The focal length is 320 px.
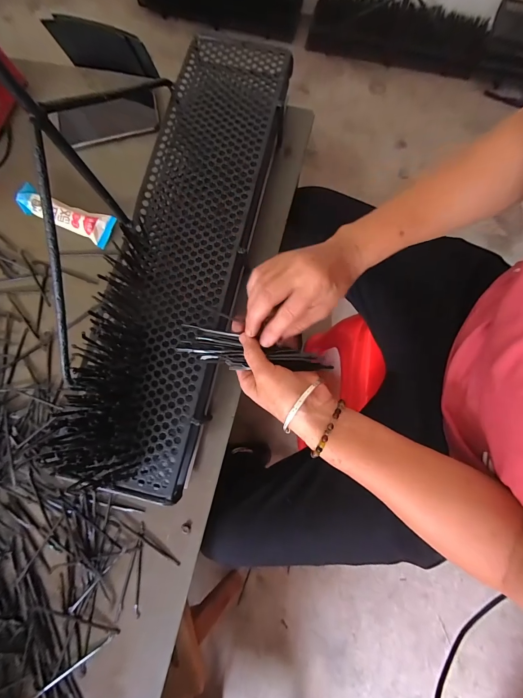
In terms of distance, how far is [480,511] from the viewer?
0.895ft

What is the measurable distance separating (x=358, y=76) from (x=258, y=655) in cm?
192.7

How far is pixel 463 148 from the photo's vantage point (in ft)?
3.698

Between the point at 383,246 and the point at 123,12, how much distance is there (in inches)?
67.17

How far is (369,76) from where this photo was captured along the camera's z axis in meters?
1.202

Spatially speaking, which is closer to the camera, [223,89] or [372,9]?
[223,89]

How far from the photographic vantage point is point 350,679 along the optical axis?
85.7 cm

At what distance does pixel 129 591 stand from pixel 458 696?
103.2 cm

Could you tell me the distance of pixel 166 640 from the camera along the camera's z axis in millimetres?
394

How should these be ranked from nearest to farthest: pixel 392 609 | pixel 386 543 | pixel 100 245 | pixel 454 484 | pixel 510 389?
pixel 510 389 < pixel 454 484 < pixel 386 543 < pixel 100 245 < pixel 392 609

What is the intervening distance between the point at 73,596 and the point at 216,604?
47.5cm

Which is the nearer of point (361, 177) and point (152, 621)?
point (152, 621)

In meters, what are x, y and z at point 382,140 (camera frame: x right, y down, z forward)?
(0.454, -0.782, 1.182)

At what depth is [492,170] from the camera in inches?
11.97

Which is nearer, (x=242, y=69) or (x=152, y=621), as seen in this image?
(x=152, y=621)

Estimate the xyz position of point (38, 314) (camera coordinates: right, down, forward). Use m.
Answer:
(-0.328, -0.050, 0.463)

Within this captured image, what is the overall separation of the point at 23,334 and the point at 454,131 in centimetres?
146.7

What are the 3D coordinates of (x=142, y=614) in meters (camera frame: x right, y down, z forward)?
(-0.152, 0.338, 0.402)

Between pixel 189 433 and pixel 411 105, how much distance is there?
1460mm

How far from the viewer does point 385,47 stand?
3.804 feet

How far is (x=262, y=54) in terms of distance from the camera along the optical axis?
0.442 metres

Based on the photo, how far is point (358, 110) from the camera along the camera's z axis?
119.8 cm

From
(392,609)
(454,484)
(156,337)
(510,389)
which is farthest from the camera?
(392,609)
